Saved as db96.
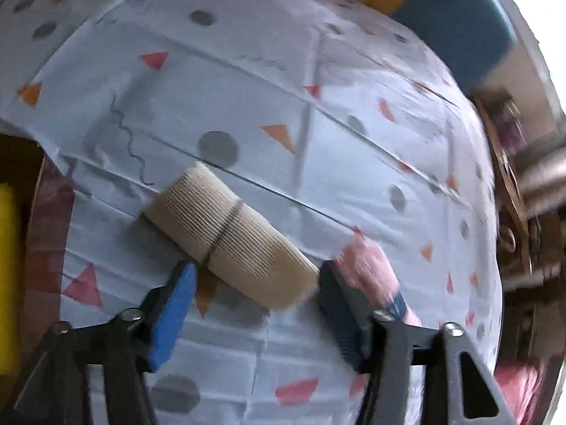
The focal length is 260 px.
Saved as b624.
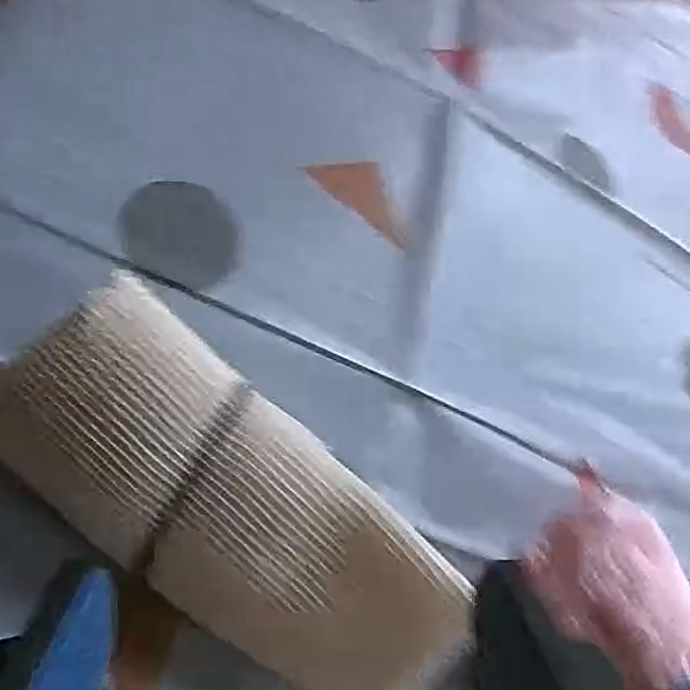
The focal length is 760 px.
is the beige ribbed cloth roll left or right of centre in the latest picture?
left

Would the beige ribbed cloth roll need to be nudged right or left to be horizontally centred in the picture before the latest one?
right

